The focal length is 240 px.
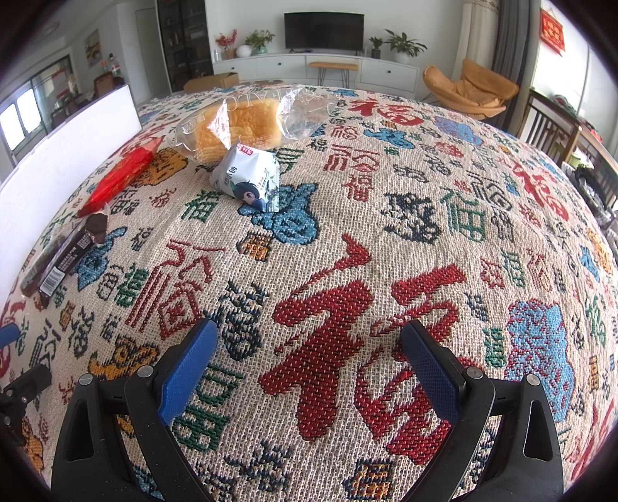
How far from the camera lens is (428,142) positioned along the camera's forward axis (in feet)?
0.809

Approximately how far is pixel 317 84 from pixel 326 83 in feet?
0.337

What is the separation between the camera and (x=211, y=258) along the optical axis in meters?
0.143

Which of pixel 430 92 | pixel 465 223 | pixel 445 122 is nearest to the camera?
pixel 465 223

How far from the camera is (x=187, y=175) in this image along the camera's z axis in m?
0.203

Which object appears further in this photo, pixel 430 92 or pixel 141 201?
pixel 430 92

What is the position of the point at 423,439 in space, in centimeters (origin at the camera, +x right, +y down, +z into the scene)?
(5.6, 8.7, 7.8)

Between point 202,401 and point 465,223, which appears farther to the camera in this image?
point 465,223

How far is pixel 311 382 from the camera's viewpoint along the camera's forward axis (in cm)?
10.0

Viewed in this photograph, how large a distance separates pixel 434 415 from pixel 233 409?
9.6cm

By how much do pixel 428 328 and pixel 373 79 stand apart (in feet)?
8.856

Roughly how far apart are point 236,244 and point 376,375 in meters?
0.112

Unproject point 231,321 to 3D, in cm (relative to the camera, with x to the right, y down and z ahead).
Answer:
(-3.9, 3.4, 11.8)

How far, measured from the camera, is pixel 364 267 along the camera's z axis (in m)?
0.139

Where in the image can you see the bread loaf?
(240, 131)

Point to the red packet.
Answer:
(120, 182)

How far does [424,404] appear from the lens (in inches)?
3.51

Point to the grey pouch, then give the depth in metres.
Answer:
[251, 182], 0.157 metres

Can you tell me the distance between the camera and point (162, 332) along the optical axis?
11.2cm

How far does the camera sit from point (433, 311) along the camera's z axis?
0.120 metres
